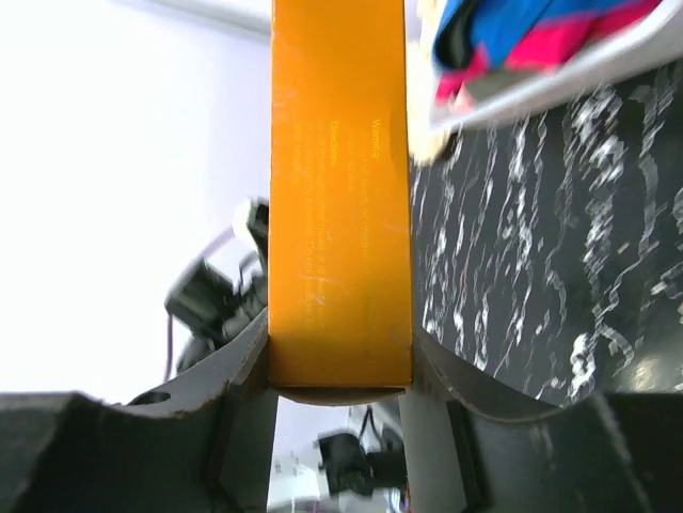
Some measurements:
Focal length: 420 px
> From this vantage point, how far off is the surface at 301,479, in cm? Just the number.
60.6
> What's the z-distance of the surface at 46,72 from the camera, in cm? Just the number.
76.3
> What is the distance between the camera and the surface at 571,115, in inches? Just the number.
17.8
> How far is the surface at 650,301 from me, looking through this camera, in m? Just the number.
0.344
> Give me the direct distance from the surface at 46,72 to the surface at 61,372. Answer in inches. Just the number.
22.4
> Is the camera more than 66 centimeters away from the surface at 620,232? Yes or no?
No.
